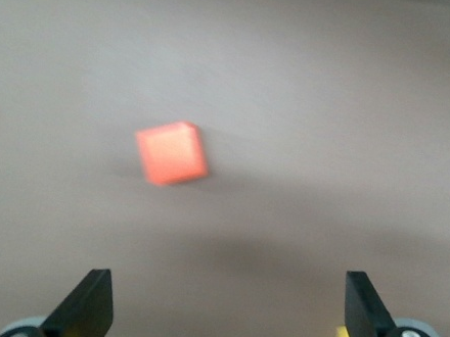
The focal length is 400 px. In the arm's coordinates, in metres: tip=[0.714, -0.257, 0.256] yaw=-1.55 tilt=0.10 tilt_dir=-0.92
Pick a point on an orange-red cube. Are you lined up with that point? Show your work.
Orange-red cube: at (173, 158)
Going straight down, the gripper lands at: (226, 181)
Offset right in the picture ~ -0.050 m
Offset up in the picture ~ 0.030 m
Picture right, in the arm's axes = (cos(yaw), sin(yaw)) = (cos(-1.55), sin(-1.55)) = (0.021, -1.000)
Picture up, in the arm's axes = (-sin(yaw), cos(yaw)) = (1.000, 0.021)
Move = offset right * picture right + offset up * picture up = -0.050 * (0.021, -1.000) + 0.030 * (1.000, 0.021) = (0.029, 0.051) m
Goal = tip + move = (0.714, -0.257) + (0.029, 0.051) = (0.743, -0.206) m
Distance to move = sqrt(0.029**2 + 0.051**2) = 0.059 m
Lined up (within 0.02 m)? 0.059 >= 0.02, so no
